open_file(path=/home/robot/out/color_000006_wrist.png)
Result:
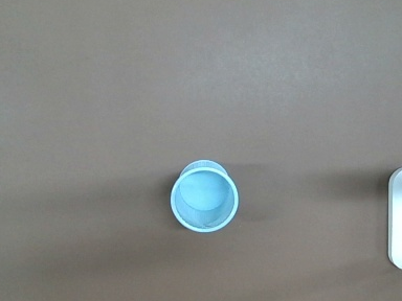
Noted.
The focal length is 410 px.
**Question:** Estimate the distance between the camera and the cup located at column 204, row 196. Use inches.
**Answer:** 24.7

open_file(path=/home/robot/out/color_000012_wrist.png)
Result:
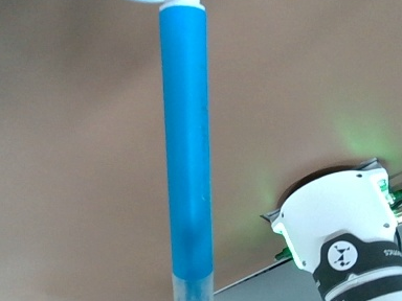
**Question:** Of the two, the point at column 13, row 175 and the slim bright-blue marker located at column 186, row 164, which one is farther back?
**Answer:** point at column 13, row 175

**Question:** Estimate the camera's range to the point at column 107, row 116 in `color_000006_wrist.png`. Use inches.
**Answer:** 24.8

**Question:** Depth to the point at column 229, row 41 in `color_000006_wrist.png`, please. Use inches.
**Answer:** 24.3

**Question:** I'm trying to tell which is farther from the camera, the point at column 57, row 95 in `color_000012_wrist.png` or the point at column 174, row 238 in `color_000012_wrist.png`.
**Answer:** point at column 57, row 95 in `color_000012_wrist.png`

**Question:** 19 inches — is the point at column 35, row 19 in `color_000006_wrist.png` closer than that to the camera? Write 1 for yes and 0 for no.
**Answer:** 0

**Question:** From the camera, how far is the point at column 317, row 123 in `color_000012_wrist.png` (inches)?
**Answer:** 18.4

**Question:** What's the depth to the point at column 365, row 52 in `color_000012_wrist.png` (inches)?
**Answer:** 15.7

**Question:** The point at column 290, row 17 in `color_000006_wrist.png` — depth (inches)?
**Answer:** 24.2

